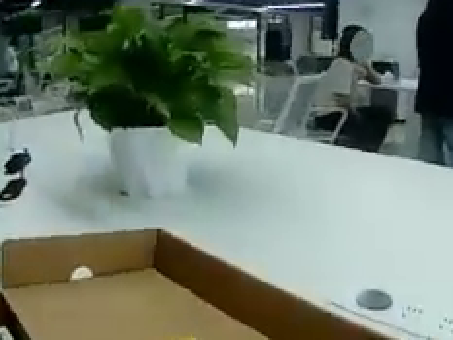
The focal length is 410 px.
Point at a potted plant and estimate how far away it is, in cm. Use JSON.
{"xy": [152, 80], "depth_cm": 61.4}
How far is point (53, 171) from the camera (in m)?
0.83
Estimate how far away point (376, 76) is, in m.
3.27
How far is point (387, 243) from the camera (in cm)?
54.9
